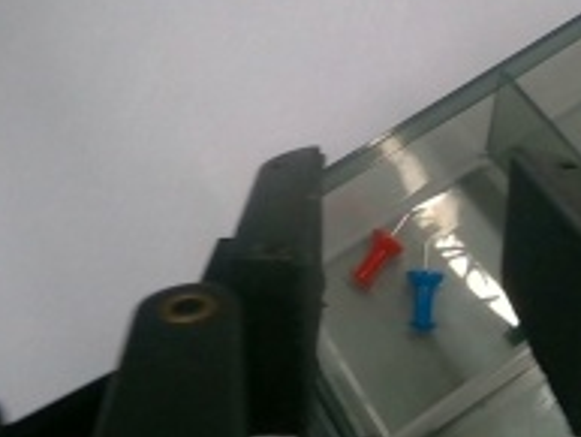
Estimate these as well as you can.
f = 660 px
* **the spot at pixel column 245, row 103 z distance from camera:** 188 mm
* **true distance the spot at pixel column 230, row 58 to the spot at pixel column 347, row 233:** 70 mm
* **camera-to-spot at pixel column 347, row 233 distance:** 161 mm
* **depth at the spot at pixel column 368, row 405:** 151 mm
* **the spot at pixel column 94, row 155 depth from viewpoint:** 191 mm
